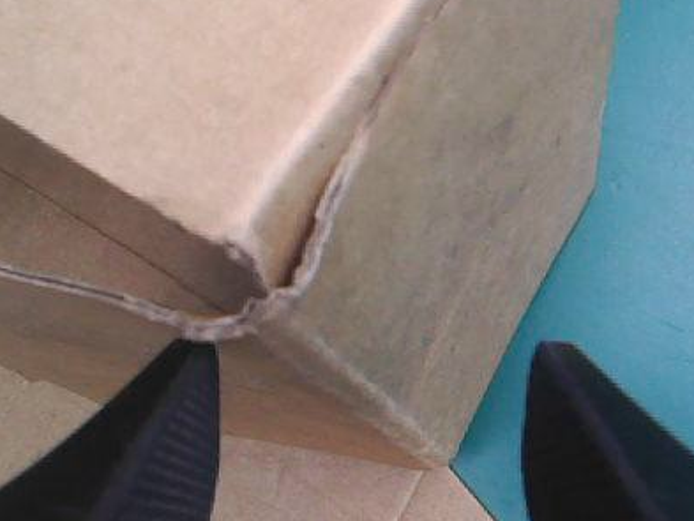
The spot at (x=664, y=99) is farther from the camera than the spot at (x=154, y=152) by 175 millimeters.
The spot at (x=673, y=375) is farther from the camera than the spot at (x=150, y=497) by 174 millimeters.
The spot at (x=636, y=267) is farther from the camera than the spot at (x=580, y=110) by 63 millimeters.
Measured point to point, the spot at (x=154, y=152) and the spot at (x=636, y=267) are 206 millimeters apart.
The picture puts the spot at (x=311, y=491) at a depth of 295 millimeters.
